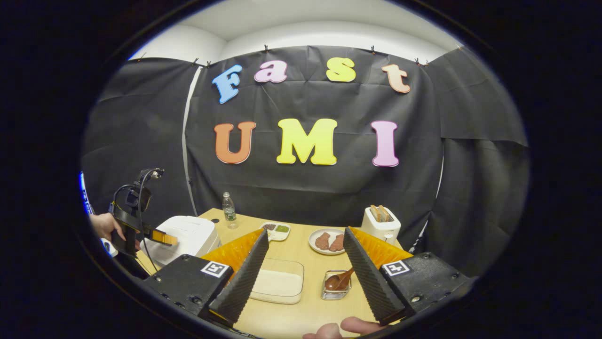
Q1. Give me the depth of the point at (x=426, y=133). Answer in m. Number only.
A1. 0.732

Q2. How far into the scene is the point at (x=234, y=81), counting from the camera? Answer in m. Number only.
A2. 0.832

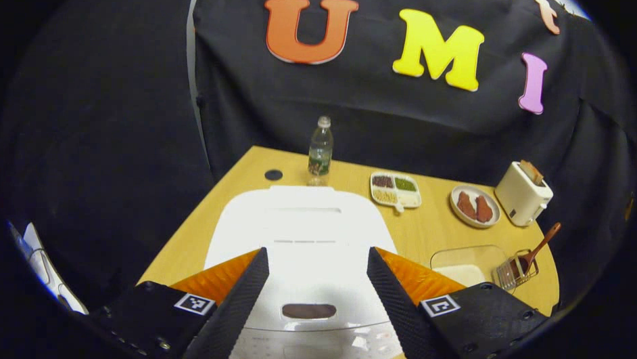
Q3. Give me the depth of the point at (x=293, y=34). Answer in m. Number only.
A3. 0.555

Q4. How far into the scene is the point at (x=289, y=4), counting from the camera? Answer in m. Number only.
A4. 0.483

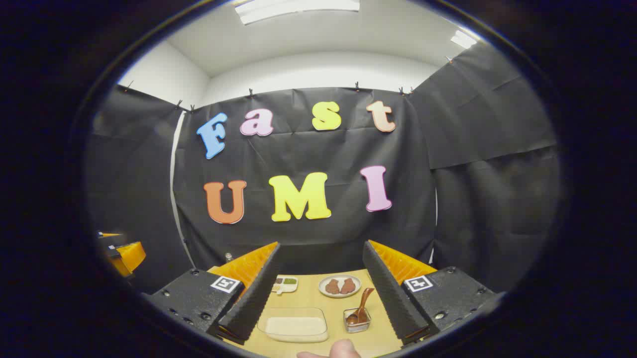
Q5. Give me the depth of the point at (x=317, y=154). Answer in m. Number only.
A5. 1.028

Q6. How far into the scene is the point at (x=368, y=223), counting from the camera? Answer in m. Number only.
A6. 0.938

